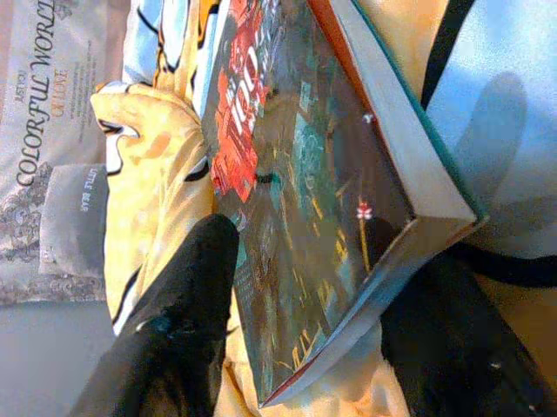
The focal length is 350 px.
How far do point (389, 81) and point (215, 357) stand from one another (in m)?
0.07

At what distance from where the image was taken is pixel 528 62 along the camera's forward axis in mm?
73

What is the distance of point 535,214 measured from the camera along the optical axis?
0.08 metres

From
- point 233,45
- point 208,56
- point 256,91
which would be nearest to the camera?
point 256,91

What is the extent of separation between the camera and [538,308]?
0.08 metres

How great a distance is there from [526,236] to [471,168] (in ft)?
0.06

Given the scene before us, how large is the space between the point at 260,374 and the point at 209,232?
0.09m

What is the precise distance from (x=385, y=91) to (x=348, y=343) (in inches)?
2.49

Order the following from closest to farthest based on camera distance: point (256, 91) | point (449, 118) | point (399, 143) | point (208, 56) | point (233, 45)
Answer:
point (399, 143)
point (449, 118)
point (256, 91)
point (233, 45)
point (208, 56)

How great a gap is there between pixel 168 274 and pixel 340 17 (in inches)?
2.78

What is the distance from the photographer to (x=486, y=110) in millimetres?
82

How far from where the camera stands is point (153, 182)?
0.28 metres

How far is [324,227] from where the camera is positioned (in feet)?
0.28

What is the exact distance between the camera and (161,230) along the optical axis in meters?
0.24

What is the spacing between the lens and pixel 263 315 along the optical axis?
141 millimetres

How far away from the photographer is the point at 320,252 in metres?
0.09

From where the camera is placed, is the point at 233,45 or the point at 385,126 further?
the point at 233,45

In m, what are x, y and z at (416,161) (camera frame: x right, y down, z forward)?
(0.024, -0.008, 0.062)

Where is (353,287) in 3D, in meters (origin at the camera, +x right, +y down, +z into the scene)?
(0.015, 0.017, 0.072)

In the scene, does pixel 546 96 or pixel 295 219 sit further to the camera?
pixel 295 219

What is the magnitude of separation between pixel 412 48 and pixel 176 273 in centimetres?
8.4

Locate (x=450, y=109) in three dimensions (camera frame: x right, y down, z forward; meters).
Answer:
(0.044, -0.024, 0.089)

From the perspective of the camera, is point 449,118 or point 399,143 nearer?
point 399,143
